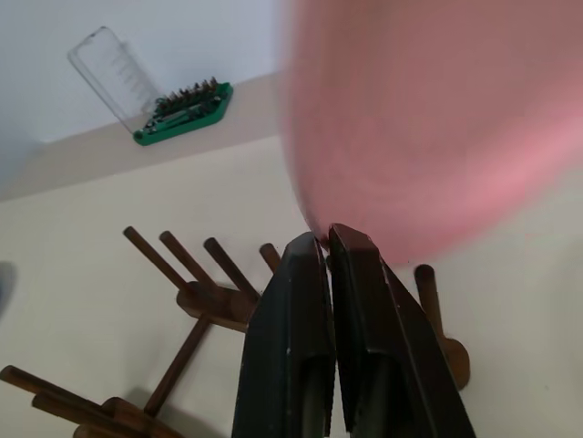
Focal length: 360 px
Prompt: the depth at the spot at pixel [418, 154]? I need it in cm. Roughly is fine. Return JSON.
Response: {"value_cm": 14}

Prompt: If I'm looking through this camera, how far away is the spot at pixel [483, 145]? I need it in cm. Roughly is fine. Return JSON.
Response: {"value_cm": 16}

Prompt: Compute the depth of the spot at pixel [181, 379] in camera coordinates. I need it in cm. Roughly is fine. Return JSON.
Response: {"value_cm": 26}

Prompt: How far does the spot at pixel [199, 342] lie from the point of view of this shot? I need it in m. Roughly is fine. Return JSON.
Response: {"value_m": 0.27}

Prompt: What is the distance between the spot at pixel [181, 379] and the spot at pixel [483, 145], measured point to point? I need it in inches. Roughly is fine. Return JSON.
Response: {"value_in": 9}

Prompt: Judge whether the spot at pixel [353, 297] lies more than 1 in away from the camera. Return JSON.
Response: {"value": true}

